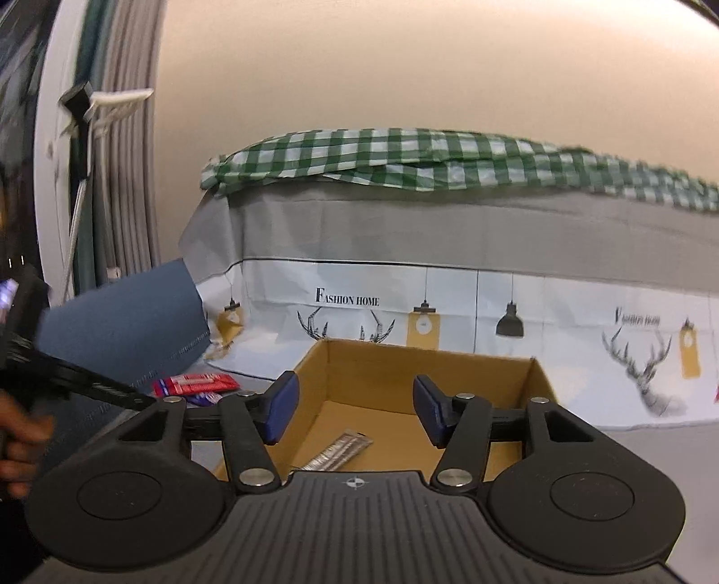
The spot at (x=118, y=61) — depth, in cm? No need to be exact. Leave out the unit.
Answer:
64
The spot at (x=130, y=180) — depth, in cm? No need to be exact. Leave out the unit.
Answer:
84
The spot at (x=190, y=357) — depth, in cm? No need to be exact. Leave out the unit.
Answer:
59
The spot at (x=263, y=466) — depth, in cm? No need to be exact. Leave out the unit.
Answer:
6
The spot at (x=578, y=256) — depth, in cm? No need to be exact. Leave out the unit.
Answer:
55
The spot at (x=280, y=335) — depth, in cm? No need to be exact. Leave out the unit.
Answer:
68
